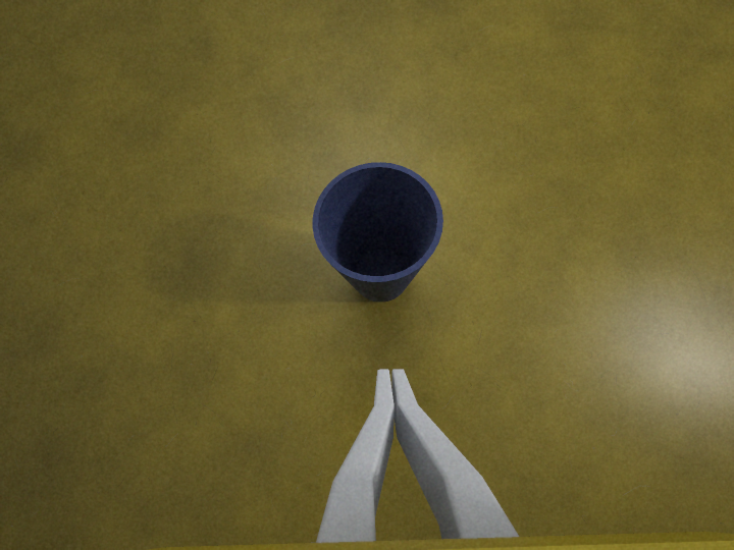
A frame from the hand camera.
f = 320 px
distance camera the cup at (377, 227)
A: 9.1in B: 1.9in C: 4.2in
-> A
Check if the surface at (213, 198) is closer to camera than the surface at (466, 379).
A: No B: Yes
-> A
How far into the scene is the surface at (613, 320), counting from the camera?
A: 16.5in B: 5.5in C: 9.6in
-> C
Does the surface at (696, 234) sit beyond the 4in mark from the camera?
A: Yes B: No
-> A
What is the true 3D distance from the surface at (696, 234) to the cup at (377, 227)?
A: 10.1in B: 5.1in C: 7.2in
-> A
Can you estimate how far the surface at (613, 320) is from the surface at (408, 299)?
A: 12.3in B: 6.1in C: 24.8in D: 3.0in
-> B
